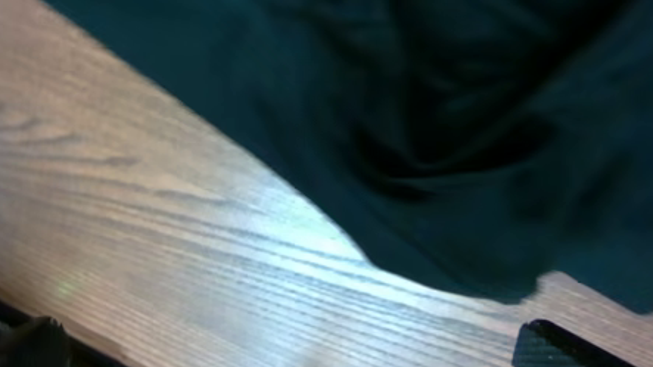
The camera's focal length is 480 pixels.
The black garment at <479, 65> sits 17.9cm from the gripper's fingertips.
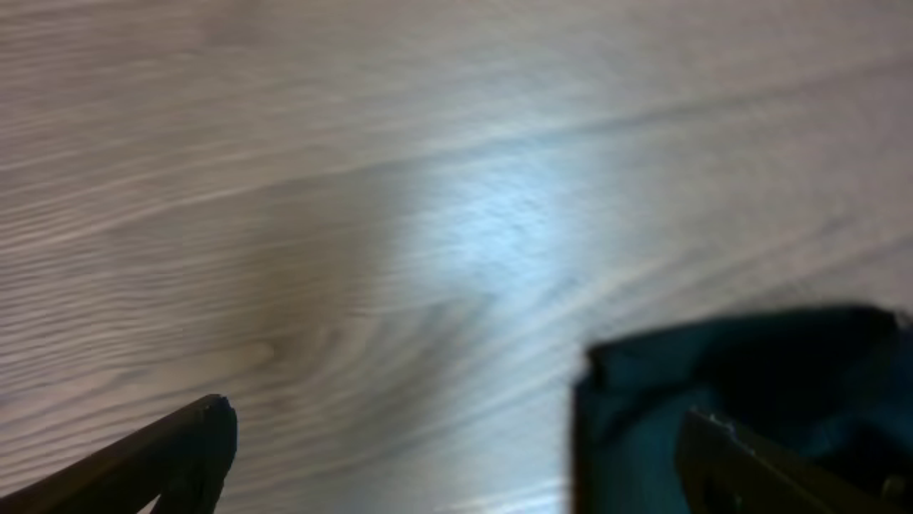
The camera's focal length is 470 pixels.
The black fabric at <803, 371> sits 27.6cm from the gripper's fingertips.
